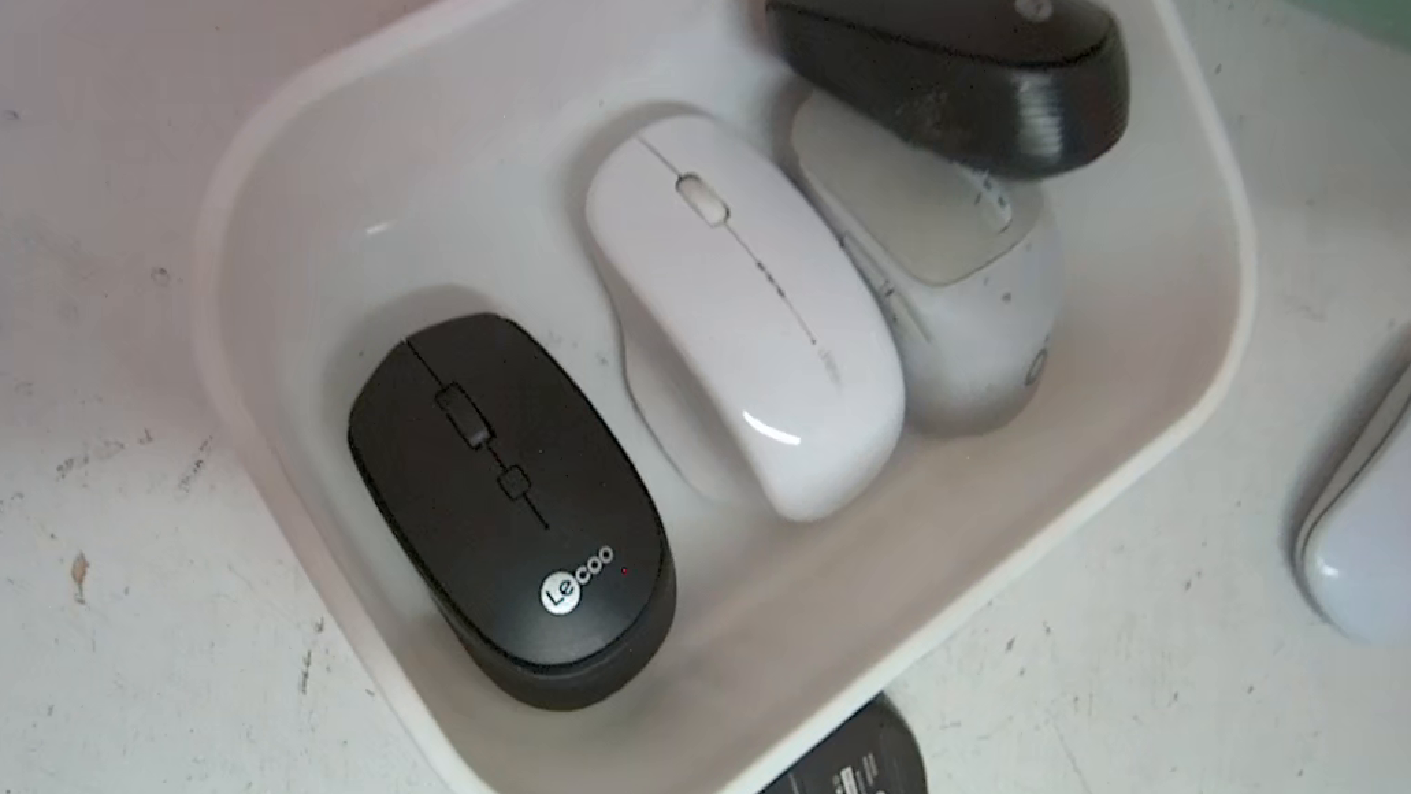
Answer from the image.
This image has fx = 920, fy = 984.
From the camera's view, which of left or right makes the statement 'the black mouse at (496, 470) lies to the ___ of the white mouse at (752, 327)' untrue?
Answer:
Right.
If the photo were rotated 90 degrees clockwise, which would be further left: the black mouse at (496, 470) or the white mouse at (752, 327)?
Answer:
The black mouse.
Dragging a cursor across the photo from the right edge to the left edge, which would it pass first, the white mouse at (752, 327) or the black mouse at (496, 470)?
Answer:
The white mouse.
